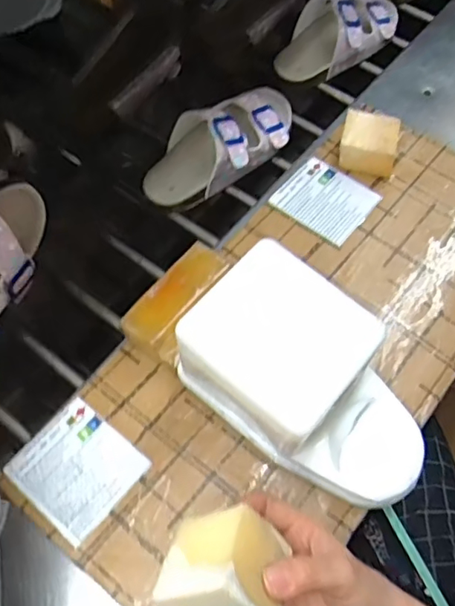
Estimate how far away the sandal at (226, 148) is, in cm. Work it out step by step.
Endpoints: (143, 191), (285, 97)
True size ≈ 18.1 cm
Apparent size = √((285 − 143)² + (191 − 97)²) = 170 px
Focal length ≈ 560 px
Distance = focal length × true size ÷ apparent size = 560 × 18.1 ÷ 170 = 59.6 cm
